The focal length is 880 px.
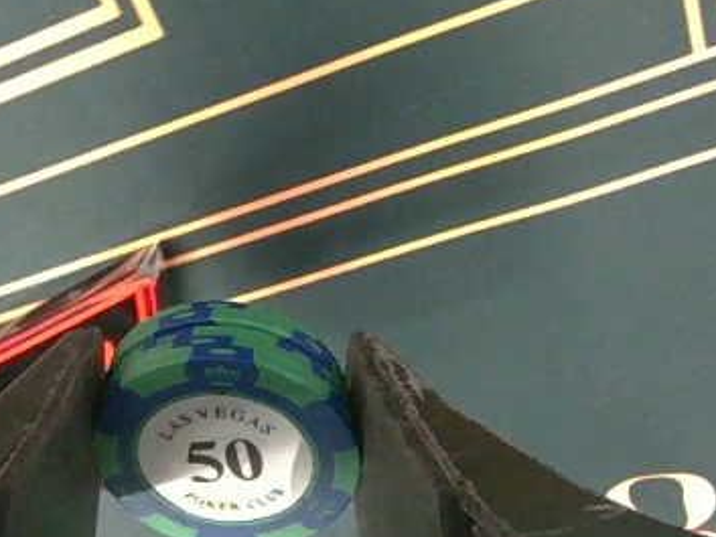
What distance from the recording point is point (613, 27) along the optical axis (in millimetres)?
151

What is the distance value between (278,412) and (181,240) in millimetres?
56

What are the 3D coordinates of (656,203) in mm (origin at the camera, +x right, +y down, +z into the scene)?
(54, -12, 170)

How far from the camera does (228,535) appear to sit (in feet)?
0.444

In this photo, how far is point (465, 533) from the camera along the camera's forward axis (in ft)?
0.258

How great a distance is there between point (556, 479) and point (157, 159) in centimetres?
9.8

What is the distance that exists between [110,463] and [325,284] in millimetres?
62

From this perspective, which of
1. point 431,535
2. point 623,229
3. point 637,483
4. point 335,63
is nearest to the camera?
point 431,535

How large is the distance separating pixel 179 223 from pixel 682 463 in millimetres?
124

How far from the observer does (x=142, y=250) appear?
17.0 centimetres

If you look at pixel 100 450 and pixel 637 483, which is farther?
pixel 637 483

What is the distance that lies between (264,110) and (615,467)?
4.55 inches

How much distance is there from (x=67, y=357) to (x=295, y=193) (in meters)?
0.058

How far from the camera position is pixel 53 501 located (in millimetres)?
96

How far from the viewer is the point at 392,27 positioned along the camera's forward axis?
0.487 ft

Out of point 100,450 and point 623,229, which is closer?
point 100,450

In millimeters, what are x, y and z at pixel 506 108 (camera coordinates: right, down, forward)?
(25, -28, 158)

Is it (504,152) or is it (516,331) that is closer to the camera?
(504,152)

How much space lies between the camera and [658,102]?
15.9cm

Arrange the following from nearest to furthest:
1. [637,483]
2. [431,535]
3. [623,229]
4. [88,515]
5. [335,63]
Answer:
[431,535] → [88,515] → [335,63] → [623,229] → [637,483]

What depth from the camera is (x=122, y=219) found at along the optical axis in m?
0.166

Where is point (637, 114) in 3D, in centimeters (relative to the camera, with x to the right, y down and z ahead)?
(4.8, -2.7, 16.0)

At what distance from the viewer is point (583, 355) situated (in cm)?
19.0
